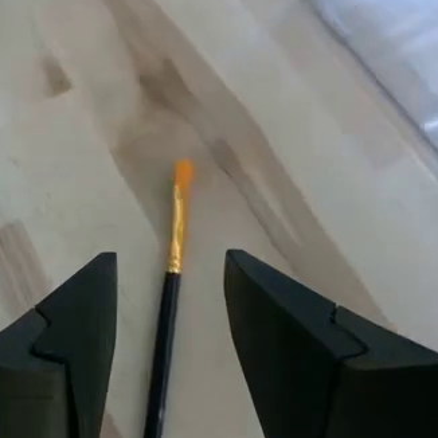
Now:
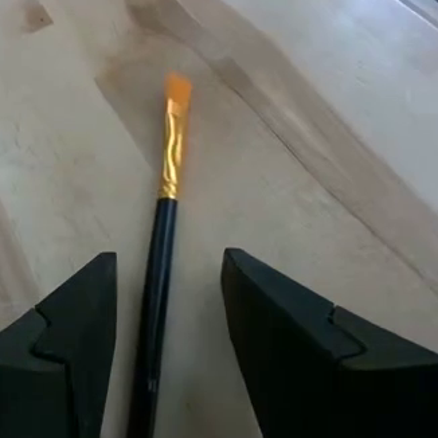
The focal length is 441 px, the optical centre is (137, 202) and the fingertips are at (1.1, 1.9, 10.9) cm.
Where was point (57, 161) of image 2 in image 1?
[82, 229]
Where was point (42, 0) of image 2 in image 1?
[61, 61]
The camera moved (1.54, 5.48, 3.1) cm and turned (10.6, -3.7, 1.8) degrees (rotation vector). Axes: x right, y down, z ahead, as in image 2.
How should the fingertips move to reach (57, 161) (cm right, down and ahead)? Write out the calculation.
Same point in image 1: (82, 229)
Lens distortion: small
Without the rotation = (82, 229) rotated by (-10.6, 3.7, -1.8) degrees = (112, 314)
Disparity in y = 314 - 161 = 153 px
Pixels from centre = 314 - 202 = 112 px
Depth = (focal length × move down - pixels from centre × move ahead) / disparity = (441 × 5.48 - 112 × 3.1) / 153 = (2416.68 - 347.2) / 153 = 2069.48 / 153 = 13.5 cm
Right of the camera = (x - centre x) × depth / focal length = (57 - 137) × 13.5 / 441 = -2.4 cm
Down from the camera = (y - centre y) × depth / focal length = (161 - 202) × 13.5 / 441 = -1.3 cm
From the fingertips = (right, down, depth) - fingertips = (-2.4, -1.3, 13.5) - (1.1, 1.9, 10.9) = (-3.5, -3.2, 2.6) cm
Between the fingers? no
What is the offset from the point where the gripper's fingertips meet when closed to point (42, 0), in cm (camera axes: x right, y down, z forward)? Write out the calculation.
Same point in image 1: (61, 61)
Lens distortion: small
Without the rotation = (61, 61) rotated by (-10.6, 3.7, -1.8) degrees = (90, 150)
Disparity in y = 150 - 0 = 150 px
Pixels from centre = 150 - 202 = -52 px
Depth = (focal length × move down - pixels from centre × move ahead) / disparity = (441 × 5.48 - (-52) × 3.1) / 150 = (2416.68 - (-161.2)) / 150 = 2577.88 / 150 = 17.2 cm
Right of the camera ≈ -3.8 cm
Down from the camera ≈ -8.0 cm
From the fingertips = (right, down, depth) - fingertips = (-3.8, -8.0, 17.2) - (1.1, 1.9, 10.9) = (-4.9, -9.9, 6.3) cm
Between the fingers? no
